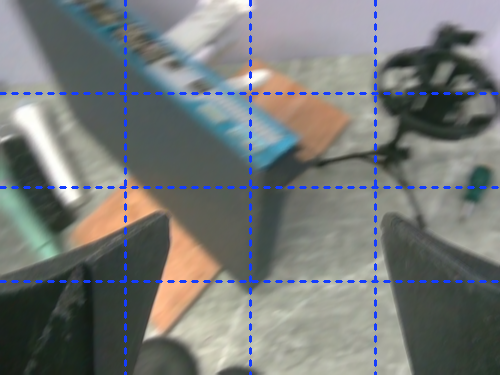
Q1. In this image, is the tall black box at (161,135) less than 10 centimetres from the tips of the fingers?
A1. No

